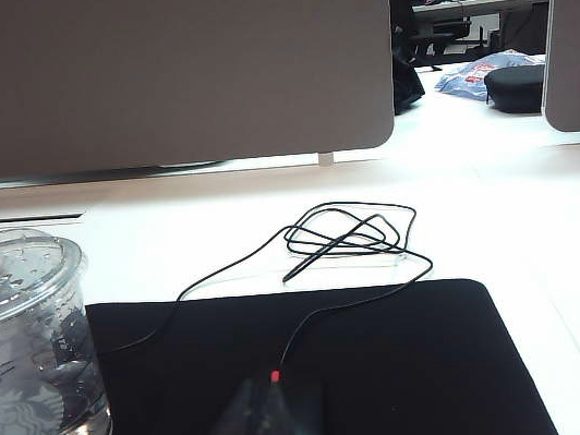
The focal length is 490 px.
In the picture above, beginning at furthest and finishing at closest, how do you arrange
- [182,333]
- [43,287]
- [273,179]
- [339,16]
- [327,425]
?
1. [273,179]
2. [339,16]
3. [182,333]
4. [327,425]
5. [43,287]

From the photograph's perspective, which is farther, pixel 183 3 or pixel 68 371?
pixel 183 3

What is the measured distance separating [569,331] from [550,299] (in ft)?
0.133

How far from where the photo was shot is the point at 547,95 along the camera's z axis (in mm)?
659

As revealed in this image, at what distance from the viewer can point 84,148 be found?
748 mm

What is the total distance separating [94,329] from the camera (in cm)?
42.3

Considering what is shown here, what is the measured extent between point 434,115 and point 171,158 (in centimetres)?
48.4

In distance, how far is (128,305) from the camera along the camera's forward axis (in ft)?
1.476

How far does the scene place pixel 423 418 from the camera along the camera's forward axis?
0.968 feet

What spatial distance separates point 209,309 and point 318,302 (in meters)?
0.094

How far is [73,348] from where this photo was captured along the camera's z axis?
10.80 inches

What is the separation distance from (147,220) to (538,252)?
44.3 centimetres

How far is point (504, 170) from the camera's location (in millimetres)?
633

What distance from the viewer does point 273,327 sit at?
0.392 metres

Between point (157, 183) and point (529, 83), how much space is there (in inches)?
24.83

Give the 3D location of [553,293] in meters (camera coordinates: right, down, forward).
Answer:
(0.211, 0.061, 0.392)

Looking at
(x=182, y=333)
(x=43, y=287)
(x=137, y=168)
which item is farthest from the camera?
(x=137, y=168)

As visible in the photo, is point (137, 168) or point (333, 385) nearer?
point (333, 385)

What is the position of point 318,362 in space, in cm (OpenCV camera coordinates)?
(2.0, 10.2, 35.1)

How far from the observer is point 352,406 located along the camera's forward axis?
310 millimetres

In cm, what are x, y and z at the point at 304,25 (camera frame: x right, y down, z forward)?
(1.9, -24.7, 63.6)

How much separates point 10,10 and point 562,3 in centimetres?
70.8

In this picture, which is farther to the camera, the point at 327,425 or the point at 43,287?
the point at 327,425
